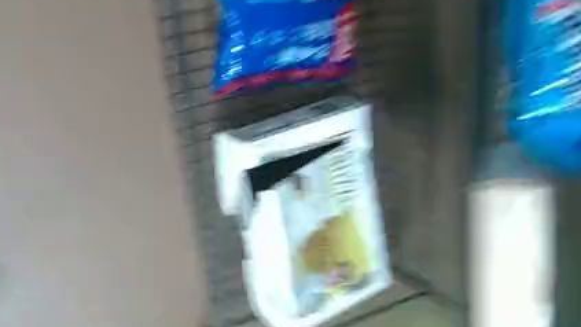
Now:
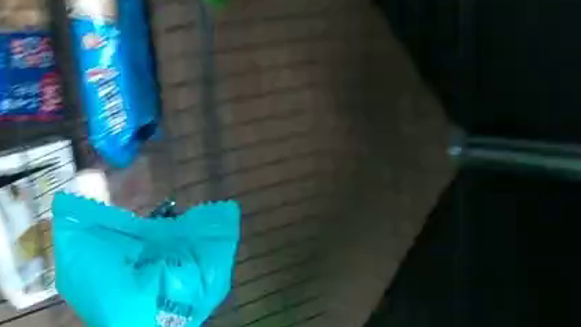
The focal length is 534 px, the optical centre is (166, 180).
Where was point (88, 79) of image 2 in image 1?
[540, 16]
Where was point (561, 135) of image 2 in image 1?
out of view
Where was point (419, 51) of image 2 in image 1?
out of view
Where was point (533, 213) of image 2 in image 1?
out of view
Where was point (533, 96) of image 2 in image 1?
out of view
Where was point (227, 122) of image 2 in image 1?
hidden
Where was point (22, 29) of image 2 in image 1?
out of view
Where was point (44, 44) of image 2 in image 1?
out of view
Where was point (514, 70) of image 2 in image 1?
out of view
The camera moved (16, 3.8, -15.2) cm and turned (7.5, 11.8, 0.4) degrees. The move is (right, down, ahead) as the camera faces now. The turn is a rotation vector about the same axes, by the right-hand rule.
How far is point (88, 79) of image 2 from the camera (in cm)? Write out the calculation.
Same point in image 1: (540, 16)
Lens distortion: small
Corrected for the turn = (540, 16) rotated by (-7.5, -11.8, -0.4) degrees = (386, 101)
Parallax in x = 386 - 88 = 298 px
Pixels from centre = 386 - 166 = 220 px
Depth = (focal length * move right - pixels from centre * move ahead) / parallax = (534 * 16 - 220 * (-15.2)) / 298 = (8544 - (-3344)) / 298 = 11888 / 298 = 39.9 cm
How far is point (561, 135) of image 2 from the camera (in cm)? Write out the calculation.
Same point in image 1: out of view, so can't triangulate
Estimated depth ~ 79.5 cm
